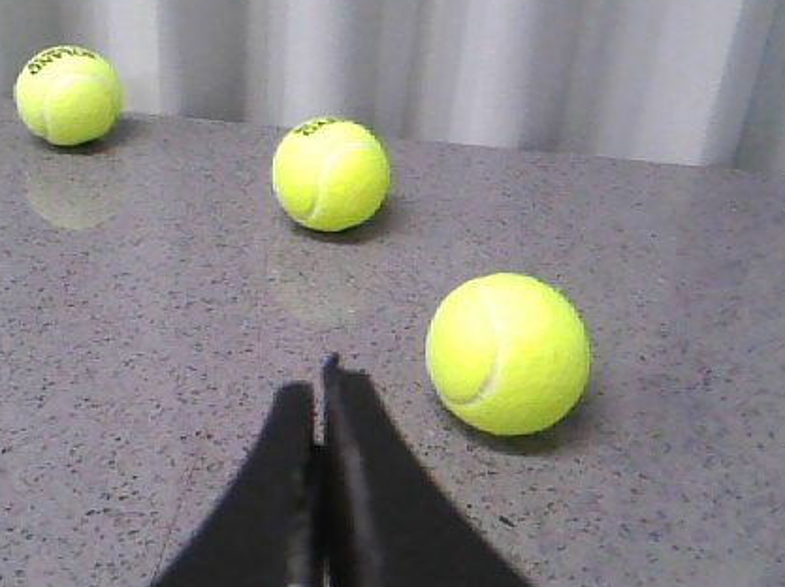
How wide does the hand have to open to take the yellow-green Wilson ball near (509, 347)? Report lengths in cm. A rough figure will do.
7cm
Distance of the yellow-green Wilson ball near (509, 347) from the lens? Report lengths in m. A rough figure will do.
0.37m
